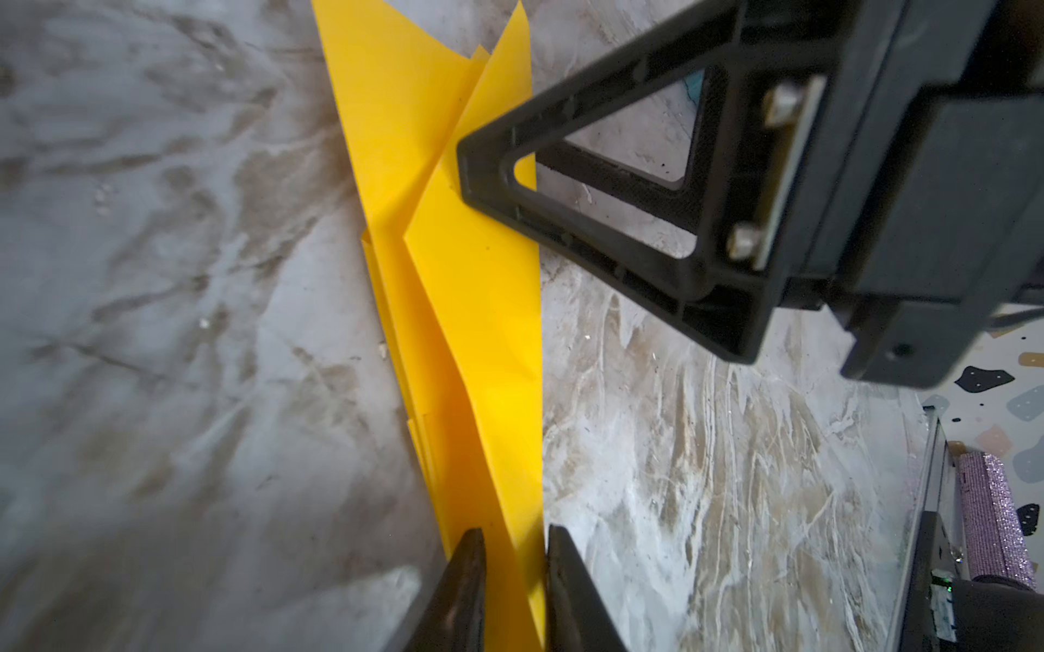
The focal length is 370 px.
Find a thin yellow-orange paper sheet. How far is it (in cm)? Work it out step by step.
Location: (454, 270)
Opposite edges: (424, 32), (544, 616)
Span in the image = √((544 − 424)² + (616 − 32)²) = 596 px
Physical span ≈ 15.2 cm
Depth = focal length × physical span / span in the image = 370 × 15.2 / 596 = 9.4 cm
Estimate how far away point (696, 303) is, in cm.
7.8
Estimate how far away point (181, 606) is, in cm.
6.6
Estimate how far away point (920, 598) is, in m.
0.28
